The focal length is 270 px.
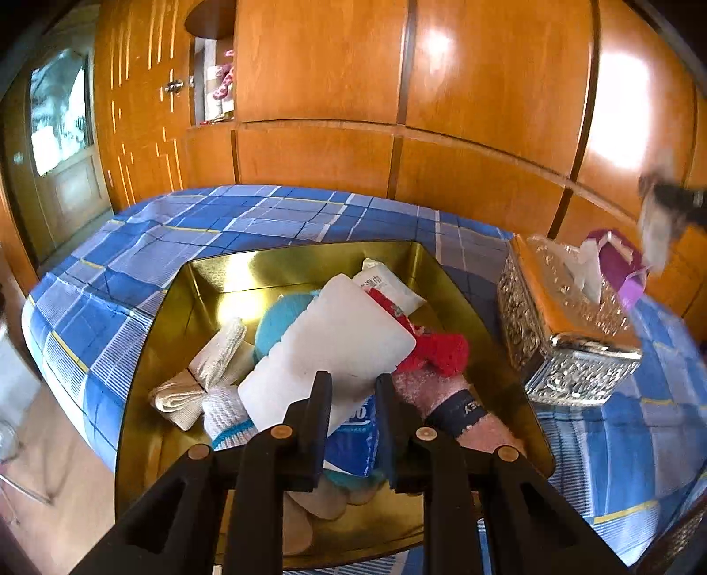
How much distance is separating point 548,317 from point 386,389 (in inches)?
5.91

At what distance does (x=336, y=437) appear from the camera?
5.35 inches

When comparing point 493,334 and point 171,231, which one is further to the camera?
point 171,231

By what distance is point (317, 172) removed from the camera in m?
0.55

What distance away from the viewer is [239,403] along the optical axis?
14.7 cm

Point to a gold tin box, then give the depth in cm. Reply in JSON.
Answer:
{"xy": [212, 282], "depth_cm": 28.7}

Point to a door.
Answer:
(58, 145)

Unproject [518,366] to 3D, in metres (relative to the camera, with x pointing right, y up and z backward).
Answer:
(0.143, -0.049, -0.199)

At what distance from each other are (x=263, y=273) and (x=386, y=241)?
146 millimetres

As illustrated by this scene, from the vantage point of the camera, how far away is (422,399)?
178mm

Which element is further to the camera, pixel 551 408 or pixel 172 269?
pixel 172 269

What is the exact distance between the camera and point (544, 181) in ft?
1.36

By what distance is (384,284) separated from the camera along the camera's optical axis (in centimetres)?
26.3

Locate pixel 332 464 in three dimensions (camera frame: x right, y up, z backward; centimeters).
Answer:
(-1.0, -8.4, -13.0)

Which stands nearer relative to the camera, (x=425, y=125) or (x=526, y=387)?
(x=526, y=387)

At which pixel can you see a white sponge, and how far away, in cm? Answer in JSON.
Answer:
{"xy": [336, 336], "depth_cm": 13.6}

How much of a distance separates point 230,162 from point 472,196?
1.915 ft

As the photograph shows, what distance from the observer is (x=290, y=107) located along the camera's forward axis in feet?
1.49

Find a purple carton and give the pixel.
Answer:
(614, 260)

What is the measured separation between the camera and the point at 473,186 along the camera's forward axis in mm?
481

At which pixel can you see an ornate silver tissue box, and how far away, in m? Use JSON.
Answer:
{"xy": [570, 345], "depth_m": 0.146}

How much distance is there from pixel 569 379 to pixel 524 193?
1.497 ft
